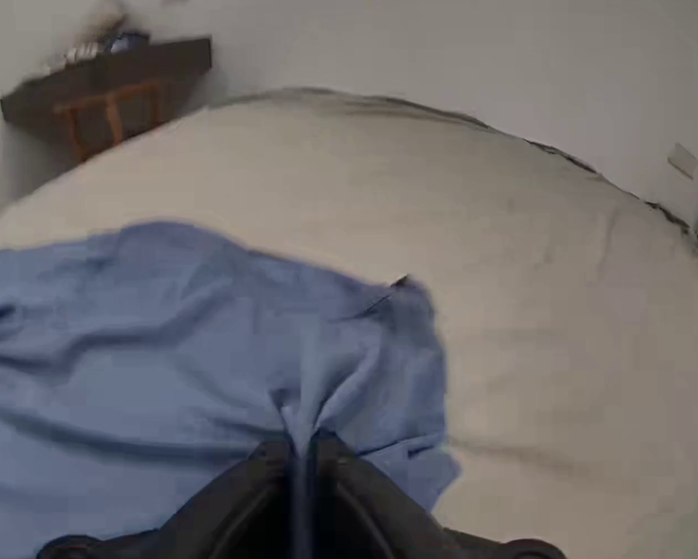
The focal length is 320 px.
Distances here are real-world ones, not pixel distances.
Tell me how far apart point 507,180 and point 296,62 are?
37.15 inches

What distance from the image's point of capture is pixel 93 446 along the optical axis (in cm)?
13.3

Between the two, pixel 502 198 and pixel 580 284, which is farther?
pixel 502 198

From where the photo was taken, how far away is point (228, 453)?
0.146m

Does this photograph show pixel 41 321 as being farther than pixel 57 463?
Yes

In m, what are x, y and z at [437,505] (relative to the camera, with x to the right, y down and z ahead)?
(0.056, 0.128, 0.149)

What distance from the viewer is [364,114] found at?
825mm

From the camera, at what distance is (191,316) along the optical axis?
0.220 m

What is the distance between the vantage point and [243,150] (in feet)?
1.721

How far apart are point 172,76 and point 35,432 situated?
4.145 feet

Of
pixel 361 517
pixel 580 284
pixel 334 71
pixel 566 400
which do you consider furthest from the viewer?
pixel 334 71

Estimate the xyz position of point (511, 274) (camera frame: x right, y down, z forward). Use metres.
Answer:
(0.185, -0.008, 0.336)

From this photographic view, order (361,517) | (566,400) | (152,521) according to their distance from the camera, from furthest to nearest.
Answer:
1. (566,400)
2. (152,521)
3. (361,517)

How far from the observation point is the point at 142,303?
22.2 centimetres

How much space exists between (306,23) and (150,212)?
3.501 feet

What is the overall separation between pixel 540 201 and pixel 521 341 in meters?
0.403

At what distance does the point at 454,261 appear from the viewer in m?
0.336

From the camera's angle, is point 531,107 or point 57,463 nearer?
point 57,463

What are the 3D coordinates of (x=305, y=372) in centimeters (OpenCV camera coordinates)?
(-2.6, 5.7, 18.5)

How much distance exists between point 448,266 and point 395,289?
0.327ft

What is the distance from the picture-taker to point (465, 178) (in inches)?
21.23

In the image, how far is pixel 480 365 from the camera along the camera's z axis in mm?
235

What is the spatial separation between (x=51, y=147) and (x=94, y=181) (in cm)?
147.3
